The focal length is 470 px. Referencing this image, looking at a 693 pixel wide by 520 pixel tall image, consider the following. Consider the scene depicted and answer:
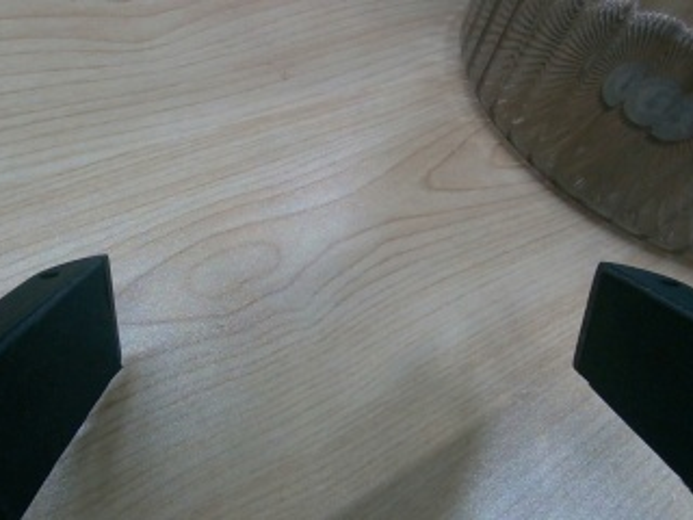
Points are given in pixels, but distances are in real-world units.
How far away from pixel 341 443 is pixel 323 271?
1.67 inches

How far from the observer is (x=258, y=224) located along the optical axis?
125 mm

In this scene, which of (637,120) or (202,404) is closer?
(202,404)

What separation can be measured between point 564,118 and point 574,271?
46mm

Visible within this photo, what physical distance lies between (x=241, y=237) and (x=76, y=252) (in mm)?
40

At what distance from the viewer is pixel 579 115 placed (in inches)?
5.60

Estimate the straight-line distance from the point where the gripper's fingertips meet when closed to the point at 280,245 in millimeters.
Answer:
22

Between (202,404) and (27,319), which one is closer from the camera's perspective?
(27,319)

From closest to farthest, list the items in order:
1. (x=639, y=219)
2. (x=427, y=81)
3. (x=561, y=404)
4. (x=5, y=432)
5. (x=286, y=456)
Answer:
(x=5, y=432), (x=286, y=456), (x=561, y=404), (x=639, y=219), (x=427, y=81)

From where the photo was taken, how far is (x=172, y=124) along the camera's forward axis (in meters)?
0.137

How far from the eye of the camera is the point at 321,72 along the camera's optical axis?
0.167 metres

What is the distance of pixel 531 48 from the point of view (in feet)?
0.483

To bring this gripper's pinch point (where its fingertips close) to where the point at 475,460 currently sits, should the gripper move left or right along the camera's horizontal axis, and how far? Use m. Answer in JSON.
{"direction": "right", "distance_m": 0.029}

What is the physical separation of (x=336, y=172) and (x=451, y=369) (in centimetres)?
6.5

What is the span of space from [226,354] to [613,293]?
0.253 ft

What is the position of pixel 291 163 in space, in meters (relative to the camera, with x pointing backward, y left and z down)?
(-0.140, 0.017, -0.029)

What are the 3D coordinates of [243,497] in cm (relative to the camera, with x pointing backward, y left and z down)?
(-9.0, 2.0, 4.6)

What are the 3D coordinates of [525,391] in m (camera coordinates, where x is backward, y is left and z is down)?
(-0.117, -0.043, 0.032)

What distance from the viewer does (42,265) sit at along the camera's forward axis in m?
0.104

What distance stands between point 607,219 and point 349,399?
0.106 metres

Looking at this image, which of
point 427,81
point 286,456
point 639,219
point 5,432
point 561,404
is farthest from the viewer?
point 427,81

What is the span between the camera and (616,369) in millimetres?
85

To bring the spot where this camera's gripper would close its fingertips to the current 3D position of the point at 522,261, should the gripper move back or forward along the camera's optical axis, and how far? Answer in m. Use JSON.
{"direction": "forward", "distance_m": 0.026}

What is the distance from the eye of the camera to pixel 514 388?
117 mm

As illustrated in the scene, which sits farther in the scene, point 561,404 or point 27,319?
point 561,404

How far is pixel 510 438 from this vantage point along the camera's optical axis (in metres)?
0.110

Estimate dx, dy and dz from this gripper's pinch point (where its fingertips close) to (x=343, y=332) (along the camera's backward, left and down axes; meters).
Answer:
(0.000, 0.000, 0.010)
